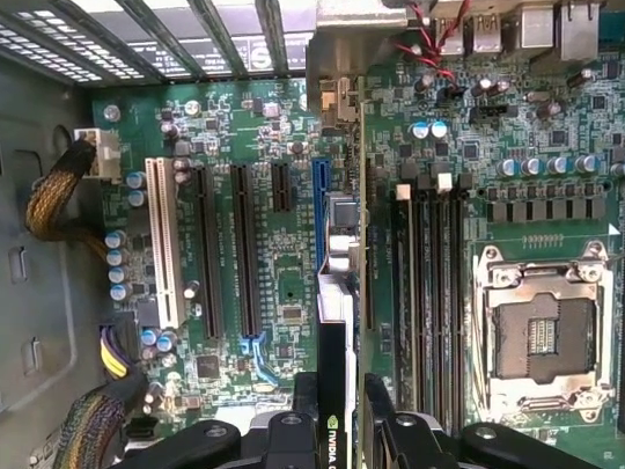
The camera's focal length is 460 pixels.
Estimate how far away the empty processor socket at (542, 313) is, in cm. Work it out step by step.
True span ≈ 8.3 cm
Edges: (542, 409), (543, 261)
Span in pixels = sqrt((543 - 542)^2 + (409 - 261)^2) = 148 px
Depth = focal length * true span / span in pixels = 460 * 8.3 / 148 = 25.8 cm
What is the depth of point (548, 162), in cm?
23.4
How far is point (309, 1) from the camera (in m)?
0.145
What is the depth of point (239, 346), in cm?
24.7
